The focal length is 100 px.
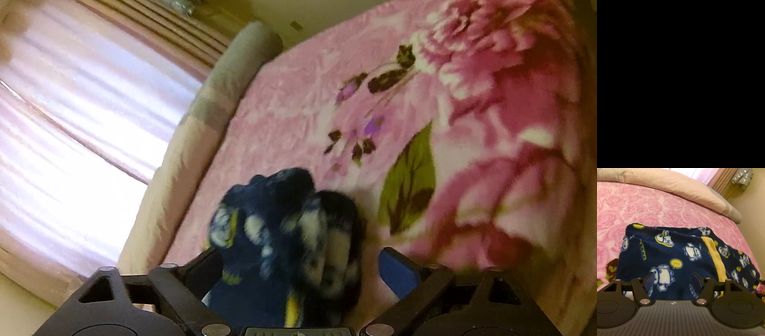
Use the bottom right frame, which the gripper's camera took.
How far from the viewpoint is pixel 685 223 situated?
42.9cm

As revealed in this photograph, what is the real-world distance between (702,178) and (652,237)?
1.852m

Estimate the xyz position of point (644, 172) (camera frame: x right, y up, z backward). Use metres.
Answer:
(-0.230, 0.534, -0.445)

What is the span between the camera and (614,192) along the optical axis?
34.2 cm

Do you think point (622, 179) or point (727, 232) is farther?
point (727, 232)

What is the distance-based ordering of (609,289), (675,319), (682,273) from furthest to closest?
(682,273) > (609,289) > (675,319)

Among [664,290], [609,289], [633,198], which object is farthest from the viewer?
[633,198]

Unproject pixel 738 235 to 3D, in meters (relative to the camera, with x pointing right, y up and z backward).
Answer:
(0.493, 0.134, -0.714)

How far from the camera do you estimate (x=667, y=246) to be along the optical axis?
0.240m

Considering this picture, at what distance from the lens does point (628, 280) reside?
155mm

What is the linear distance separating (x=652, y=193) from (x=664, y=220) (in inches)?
10.58

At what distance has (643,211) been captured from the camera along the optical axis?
0.351 metres

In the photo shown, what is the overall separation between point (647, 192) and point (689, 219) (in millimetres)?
301

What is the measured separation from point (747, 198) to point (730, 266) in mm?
1898

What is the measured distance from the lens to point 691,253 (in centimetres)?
26.2

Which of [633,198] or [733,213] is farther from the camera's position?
[733,213]

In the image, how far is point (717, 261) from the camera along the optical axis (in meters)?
0.285

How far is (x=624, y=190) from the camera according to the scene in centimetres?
38.5

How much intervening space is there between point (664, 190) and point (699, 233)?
43.0cm

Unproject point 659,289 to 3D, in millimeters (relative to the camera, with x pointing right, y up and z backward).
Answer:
(-41, -72, -174)

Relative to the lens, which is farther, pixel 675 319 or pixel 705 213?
pixel 705 213

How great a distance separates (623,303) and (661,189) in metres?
0.664

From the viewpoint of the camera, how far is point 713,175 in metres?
1.336
